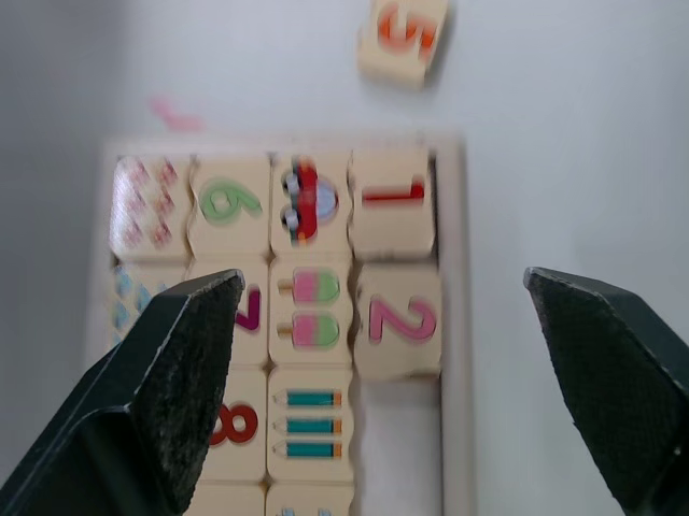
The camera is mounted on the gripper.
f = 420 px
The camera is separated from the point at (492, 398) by 5.2 inches.
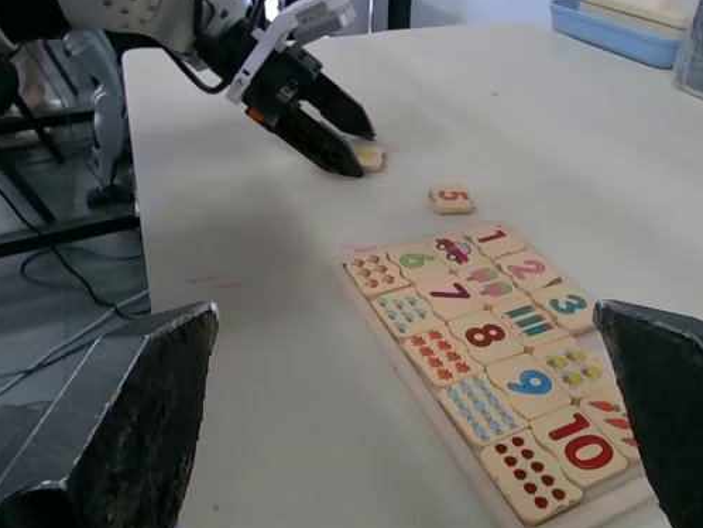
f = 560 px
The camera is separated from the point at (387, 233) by 14.7 inches.
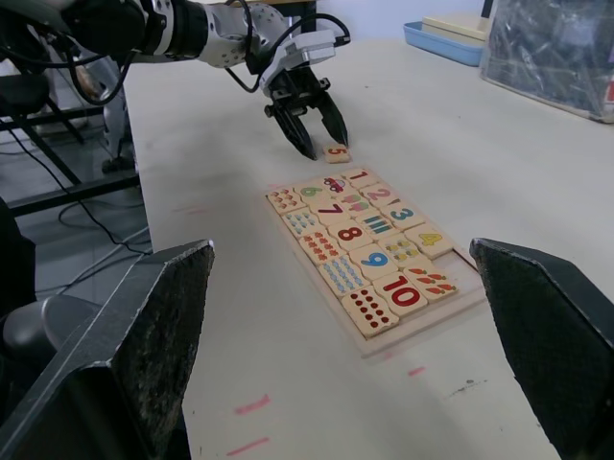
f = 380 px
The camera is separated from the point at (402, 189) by 15.1 inches.
